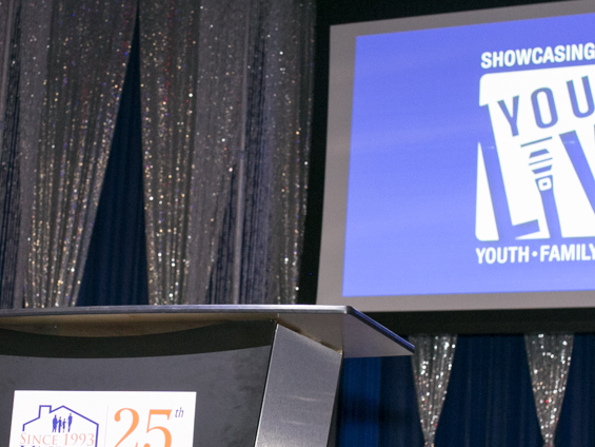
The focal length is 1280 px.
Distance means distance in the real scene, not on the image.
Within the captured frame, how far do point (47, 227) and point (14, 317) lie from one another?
3.80 metres

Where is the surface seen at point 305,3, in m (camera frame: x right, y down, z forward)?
(0.03, -0.99, 5.83)

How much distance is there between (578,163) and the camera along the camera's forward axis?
5056 millimetres

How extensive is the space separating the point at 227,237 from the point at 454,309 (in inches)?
40.0

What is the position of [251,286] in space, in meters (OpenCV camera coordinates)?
(-0.19, 0.26, 5.34)

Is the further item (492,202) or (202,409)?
(492,202)

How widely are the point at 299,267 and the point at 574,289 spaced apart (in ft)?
3.73

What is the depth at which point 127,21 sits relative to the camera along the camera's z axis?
5.90m

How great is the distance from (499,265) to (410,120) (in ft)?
2.44

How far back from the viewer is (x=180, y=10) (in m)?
5.91

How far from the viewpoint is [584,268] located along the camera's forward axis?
16.2ft

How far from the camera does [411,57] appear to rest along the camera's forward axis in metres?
5.47

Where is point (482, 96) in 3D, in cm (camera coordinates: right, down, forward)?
(75, -51, 530)

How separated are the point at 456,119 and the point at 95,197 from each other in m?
1.60

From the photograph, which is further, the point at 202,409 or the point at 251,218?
the point at 251,218

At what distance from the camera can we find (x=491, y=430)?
5.08m

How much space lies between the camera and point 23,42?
5.71 metres

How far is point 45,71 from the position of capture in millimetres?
5727

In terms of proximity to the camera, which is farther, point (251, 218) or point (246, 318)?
point (251, 218)

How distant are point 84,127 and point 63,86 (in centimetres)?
23

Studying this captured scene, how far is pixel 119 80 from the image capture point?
5793mm
